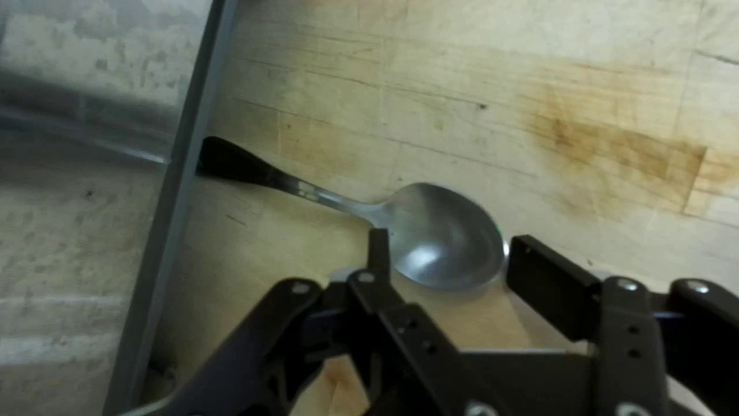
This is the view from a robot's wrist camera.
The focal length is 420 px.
1. Quick one: depth of the spoon at (410, 225), in inches?
7 inches
2. Quick one: depth of the point at (29, 353), in inches?
6 inches
3. Quick one: depth of the point at (642, 49), in inches?
6 inches
